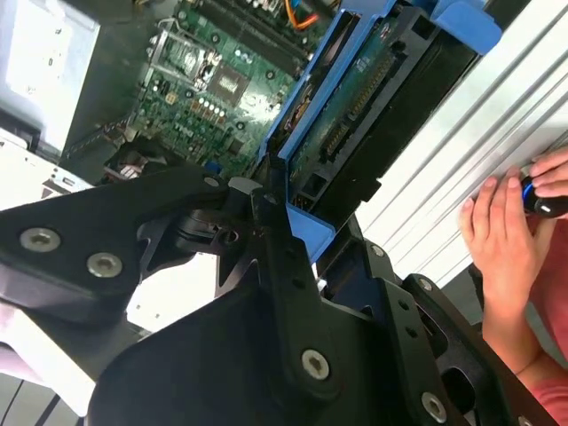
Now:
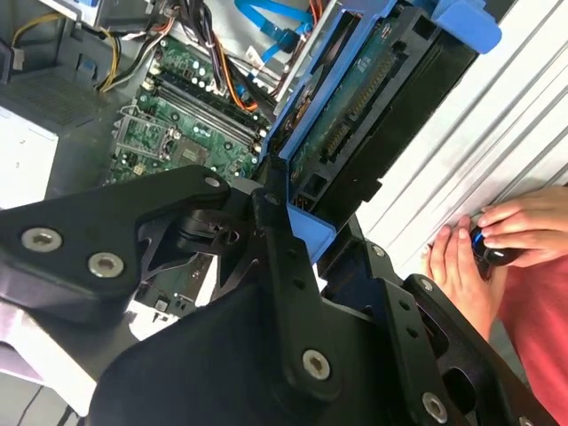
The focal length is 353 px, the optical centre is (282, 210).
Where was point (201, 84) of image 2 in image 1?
[248, 0]
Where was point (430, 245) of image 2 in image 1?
[473, 198]
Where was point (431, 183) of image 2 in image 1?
[482, 127]
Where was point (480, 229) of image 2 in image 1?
[531, 179]
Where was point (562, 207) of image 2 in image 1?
out of view
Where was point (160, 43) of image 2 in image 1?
out of view
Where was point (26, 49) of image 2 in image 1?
out of view
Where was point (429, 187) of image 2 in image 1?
[479, 132]
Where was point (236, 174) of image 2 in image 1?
[277, 106]
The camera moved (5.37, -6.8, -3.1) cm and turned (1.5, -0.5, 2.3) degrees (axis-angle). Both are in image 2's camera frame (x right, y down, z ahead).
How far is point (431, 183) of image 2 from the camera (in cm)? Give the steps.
In image 1: (482, 127)
Lens distortion: small
Corrected for the turn = (482, 127) rotated by (-1.5, 0.5, -2.3) degrees = (482, 128)
Shift in y = 128 - 183 = -55 px
Pixels from centre = 128 - 210 = -82 px
Depth = (focal length * move down - pixels from centre * move ahead) / shift = (353 * (-6.8) - (-82) * (-3.1)) / (-55) = (-2400.4 - 254.2) / (-55) = -2654.6 / (-55) = 48.3 cm
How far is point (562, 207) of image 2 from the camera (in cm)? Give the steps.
In image 1: out of view, so can't triangulate
Estimated depth ≈ 42.6 cm
